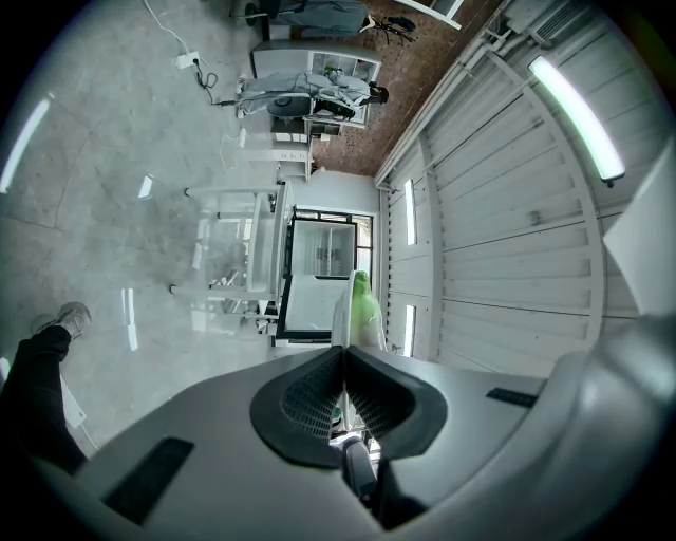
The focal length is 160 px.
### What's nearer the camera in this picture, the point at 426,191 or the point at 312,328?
the point at 312,328

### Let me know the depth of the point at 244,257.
roughly 1.99 meters

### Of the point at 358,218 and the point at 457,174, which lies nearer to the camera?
the point at 457,174

